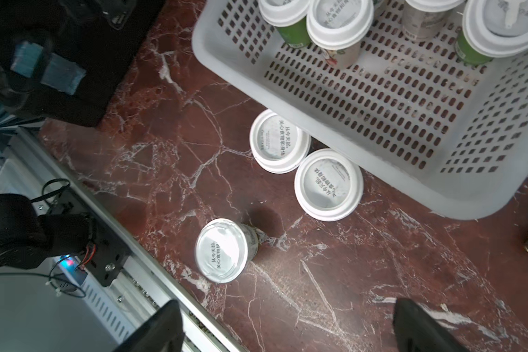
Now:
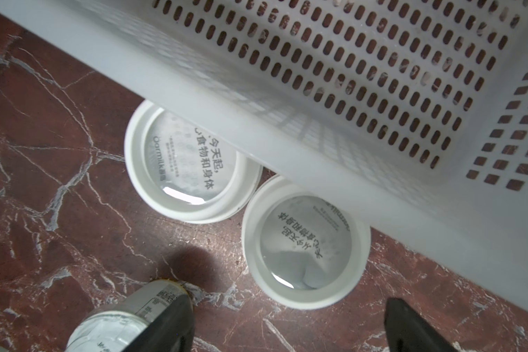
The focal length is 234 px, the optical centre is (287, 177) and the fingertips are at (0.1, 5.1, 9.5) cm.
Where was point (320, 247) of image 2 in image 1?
[335, 190]
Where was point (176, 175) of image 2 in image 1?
[268, 147]
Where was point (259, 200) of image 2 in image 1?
[305, 159]
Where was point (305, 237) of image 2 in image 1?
[328, 185]
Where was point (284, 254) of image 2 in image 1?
[315, 191]
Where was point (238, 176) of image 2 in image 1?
[296, 149]
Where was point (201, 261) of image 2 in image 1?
[267, 215]
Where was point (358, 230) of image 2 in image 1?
[355, 179]
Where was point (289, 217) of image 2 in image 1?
[320, 171]
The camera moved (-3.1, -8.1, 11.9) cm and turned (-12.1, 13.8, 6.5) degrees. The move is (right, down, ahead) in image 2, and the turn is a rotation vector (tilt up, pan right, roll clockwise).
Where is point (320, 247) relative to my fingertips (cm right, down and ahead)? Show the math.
In image 1: (335, 190)
Lens distortion: small
Corrected for the turn = (335, 190) rotated by (12.1, -13.8, -6.5) degrees = (276, 138)
Parallax in y = 138 - 247 = -109 px
Pixels from centre = 138 - 177 = -39 px
Depth = (focal length * move down - pixels from centre * move ahead) / parallax = (234 * (-8.1) - (-39) * 11.9) / (-109) = (-1895.4 - (-464.1)) / (-109) = -1431.3 / (-109) = 13.1 cm
Right of the camera ≈ 1.9 cm
Down from the camera ≈ 3.7 cm
Offset = (right, down, depth) - fingertips = (1.9, 3.7, 13.1) - (0.1, 5.1, 9.5) = (1.8, -1.4, 3.6) cm
Would closing now pinch that exact spot? no
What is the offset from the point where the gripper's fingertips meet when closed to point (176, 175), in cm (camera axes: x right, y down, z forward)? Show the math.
In image 1: (268, 147)
Lens distortion: small
Corrected for the turn = (268, 147) rotated by (12.1, -13.8, -6.5) degrees = (200, 97)
Parallax in y = 97 - 175 = -78 px
Pixels from centre = 97 - 177 = -80 px
Depth = (focal length * move down - pixels from centre * move ahead) / parallax = (234 * (-8.1) - (-80) * 11.9) / (-78) = (-1895.4 - (-952)) / (-78) = -943.4 / (-78) = 12.1 cm
Right of the camera = (x - centre x) * depth / focal length = (176 - 287) * 12.1 / 234 = -5.7 cm
Down from the camera = (y - centre y) * depth / focal length = (175 - 177) * 12.1 / 234 = -0.1 cm
Offset = (right, down, depth) - fingertips = (-5.7, -0.1, 12.1) - (0.1, 5.1, 9.5) = (-5.8, -5.2, 2.6) cm
Would closing now pinch that exact spot? no
